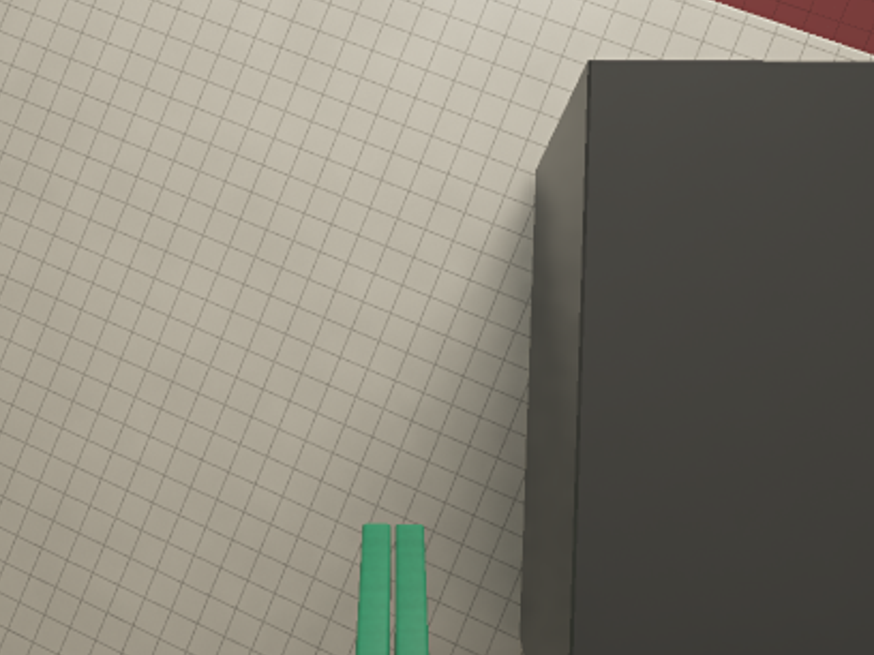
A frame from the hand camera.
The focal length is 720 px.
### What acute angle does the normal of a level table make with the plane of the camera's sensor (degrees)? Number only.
88

